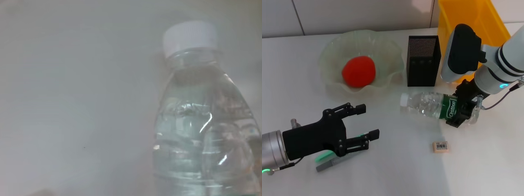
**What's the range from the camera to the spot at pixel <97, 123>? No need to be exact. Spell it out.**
Eight inches

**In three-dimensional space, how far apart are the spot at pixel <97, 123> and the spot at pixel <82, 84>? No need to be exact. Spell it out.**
One inch

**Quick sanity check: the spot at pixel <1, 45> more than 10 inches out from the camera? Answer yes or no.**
No

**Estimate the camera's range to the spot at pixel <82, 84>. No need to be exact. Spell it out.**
Eight inches

